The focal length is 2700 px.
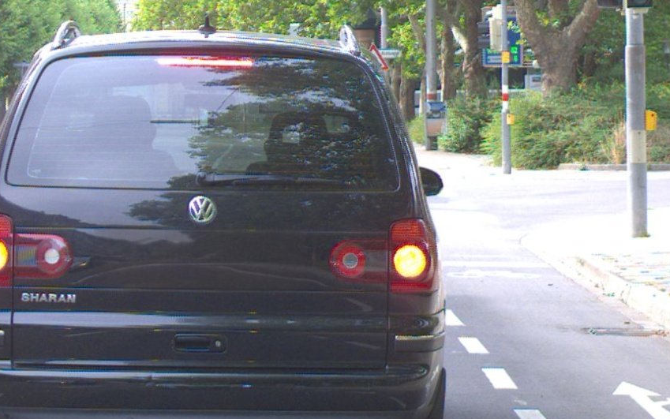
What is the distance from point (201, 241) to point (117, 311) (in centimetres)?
36

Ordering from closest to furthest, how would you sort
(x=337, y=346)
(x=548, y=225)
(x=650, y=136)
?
(x=337, y=346), (x=548, y=225), (x=650, y=136)

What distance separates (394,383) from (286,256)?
56 cm

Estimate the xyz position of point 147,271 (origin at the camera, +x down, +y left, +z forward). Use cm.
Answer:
(20, 63, 908)

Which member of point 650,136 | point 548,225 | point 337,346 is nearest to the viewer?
point 337,346

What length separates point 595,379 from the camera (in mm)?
14782

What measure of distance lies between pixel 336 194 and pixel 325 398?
0.68 m

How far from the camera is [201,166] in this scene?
30.3 ft

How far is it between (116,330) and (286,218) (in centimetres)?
69

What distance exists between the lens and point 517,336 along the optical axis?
17.3m

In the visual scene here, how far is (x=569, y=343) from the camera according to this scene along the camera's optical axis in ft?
55.8

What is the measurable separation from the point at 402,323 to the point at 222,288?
0.62 m

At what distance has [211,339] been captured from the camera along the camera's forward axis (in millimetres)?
9040

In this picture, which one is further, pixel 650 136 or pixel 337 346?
pixel 650 136

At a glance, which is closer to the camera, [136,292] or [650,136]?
[136,292]

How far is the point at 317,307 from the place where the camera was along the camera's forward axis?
29.7 ft

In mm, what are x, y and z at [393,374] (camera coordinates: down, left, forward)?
(547, -195, 9065)

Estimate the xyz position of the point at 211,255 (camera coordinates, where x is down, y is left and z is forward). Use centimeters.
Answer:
(15, 42, 908)

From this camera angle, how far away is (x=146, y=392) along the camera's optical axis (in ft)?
29.6

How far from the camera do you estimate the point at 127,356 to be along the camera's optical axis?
9.04 meters

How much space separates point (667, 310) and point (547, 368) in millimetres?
4413

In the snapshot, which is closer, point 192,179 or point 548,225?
point 192,179

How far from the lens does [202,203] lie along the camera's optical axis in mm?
9091
